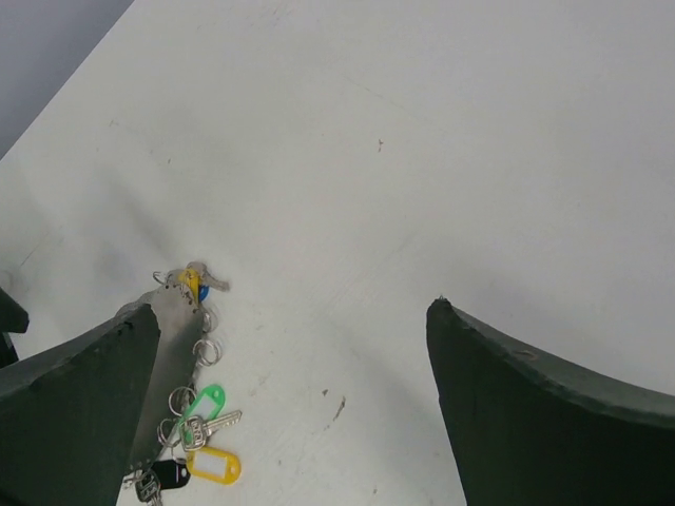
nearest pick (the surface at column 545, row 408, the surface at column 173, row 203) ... The surface at column 545, row 408.
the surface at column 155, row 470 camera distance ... 35.6 centimetres.
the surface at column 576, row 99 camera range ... 34.5 centimetres.
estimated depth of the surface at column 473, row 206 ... 34.3 centimetres.
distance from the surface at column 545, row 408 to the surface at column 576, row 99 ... 32.6 centimetres.
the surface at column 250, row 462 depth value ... 33.3 centimetres.
